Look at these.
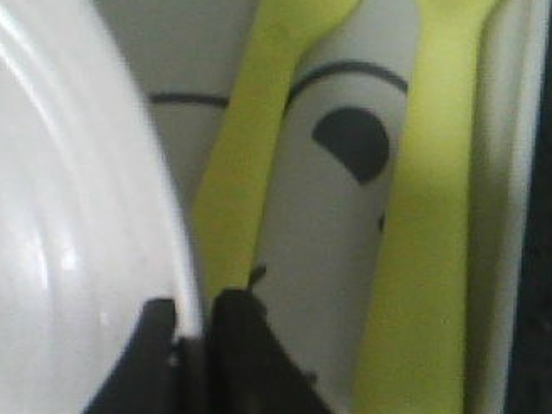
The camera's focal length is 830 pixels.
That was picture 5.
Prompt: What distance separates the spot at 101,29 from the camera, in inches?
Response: 5.1 inches.

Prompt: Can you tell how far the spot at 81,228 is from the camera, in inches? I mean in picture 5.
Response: 5.7 inches.

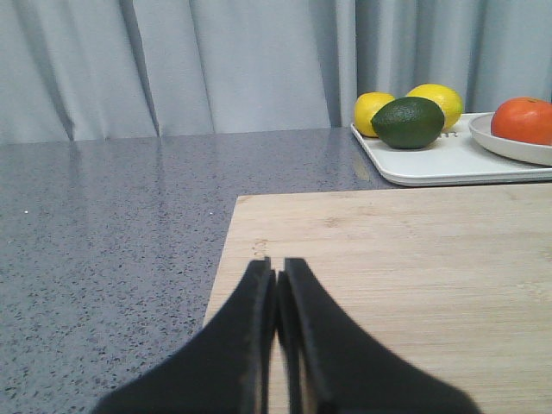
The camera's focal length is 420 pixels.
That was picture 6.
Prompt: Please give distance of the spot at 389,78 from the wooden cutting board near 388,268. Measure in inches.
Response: 19.3 inches.

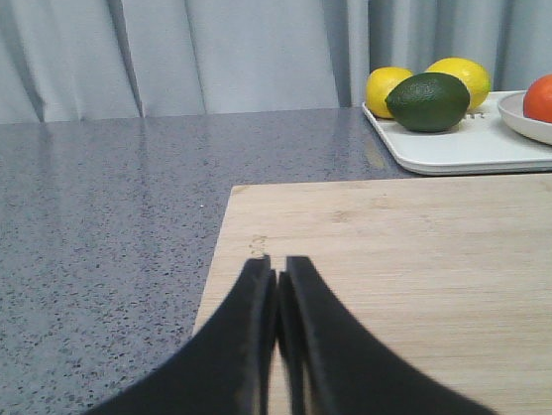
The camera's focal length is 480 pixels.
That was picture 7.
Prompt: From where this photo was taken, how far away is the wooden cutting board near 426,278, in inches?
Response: 10.1 inches.

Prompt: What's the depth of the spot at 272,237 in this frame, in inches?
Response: 12.1 inches.

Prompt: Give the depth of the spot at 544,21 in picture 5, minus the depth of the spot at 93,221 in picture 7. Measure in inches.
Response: -8.5 inches.

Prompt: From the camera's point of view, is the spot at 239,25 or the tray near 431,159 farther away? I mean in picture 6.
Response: The spot at 239,25.

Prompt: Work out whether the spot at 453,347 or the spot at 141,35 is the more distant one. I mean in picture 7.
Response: The spot at 141,35.

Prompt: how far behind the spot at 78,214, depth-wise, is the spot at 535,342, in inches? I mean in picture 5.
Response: 1.3 inches.

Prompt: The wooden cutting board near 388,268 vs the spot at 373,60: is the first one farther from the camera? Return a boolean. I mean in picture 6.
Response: False

